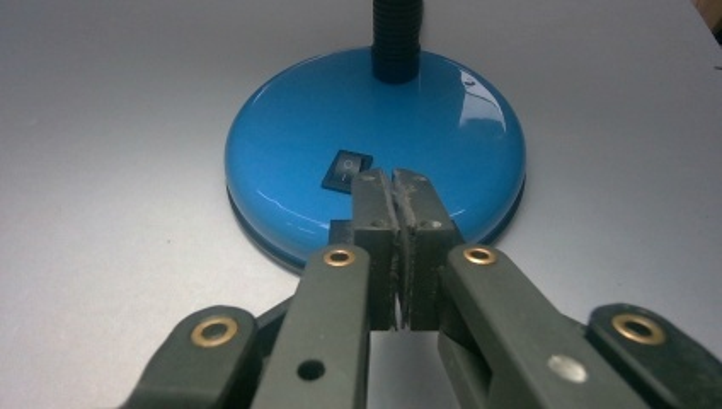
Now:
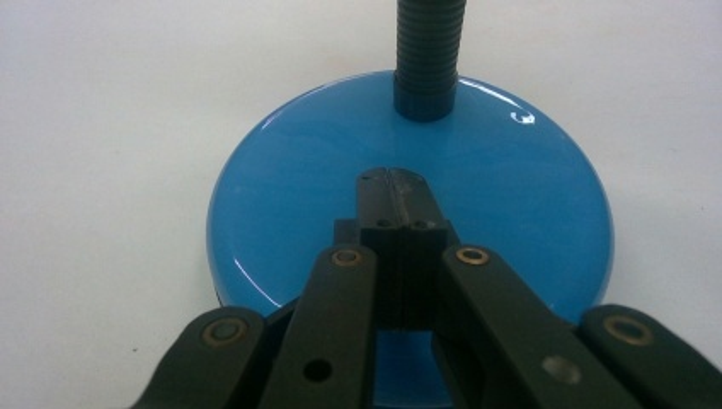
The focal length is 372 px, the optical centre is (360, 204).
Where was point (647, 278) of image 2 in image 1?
[557, 205]
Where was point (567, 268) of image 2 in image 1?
[487, 185]
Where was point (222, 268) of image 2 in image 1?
[236, 182]
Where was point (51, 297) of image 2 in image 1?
[103, 209]
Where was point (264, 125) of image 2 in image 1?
[270, 85]
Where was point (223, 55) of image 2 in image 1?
[235, 35]
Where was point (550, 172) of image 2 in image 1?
[486, 122]
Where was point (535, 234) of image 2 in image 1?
[467, 162]
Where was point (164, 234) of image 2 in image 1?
[188, 168]
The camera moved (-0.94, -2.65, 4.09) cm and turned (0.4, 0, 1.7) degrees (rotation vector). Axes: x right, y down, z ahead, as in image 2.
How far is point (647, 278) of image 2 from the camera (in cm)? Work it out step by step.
Same point in image 1: (557, 205)
Lens distortion: small
Without the rotation = (557, 205) rotated by (-0.4, 0, -1.7) degrees = (557, 202)
Disparity in x = 557 − 647 = -90 px
Pixels from centre = 557 − 360 = 197 px
Depth = (focal length × move right − pixels from centre × move ahead) / disparity = (372 × (-0.94) − 197 × 4.09) / (-90) = (-349.68 − 805.73) / (-90) = -1155.41 / (-90) = 12.8 cm
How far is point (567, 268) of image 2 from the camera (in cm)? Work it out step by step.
Same point in image 1: (487, 185)
Lens distortion: small
Without the rotation = (487, 185) rotated by (-0.4, 0, -1.7) degrees = (486, 184)
Disparity in y = 184 − 268 = -84 px
Pixels from centre = 184 − 204 = -20 px
Depth = (focal length × move down − pixels from centre × move ahead) / disparity = (372 × (-2.65) − (-20) × 4.09) / (-84) = (-985.8 − (-81.8)) / (-84) = -904 / (-84) = 10.8 cm
